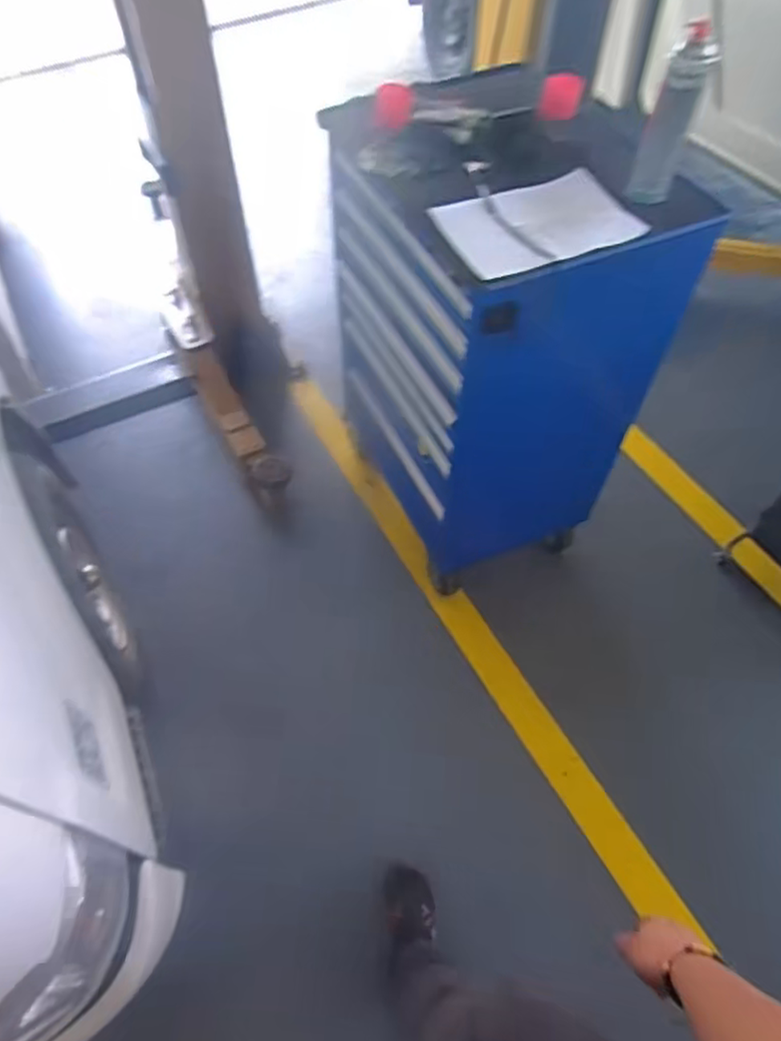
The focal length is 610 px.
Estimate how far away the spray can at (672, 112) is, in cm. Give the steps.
Edges: (707, 21), (639, 204)
Physical span: about 30.8 cm
Span in the image = sqrt((707 - 639)^2 + (204 - 21)^2) = 195 px
Distance from the camera = focal length * physical span / span in the image = 610 * 30.8 / 195 = 96.3 cm
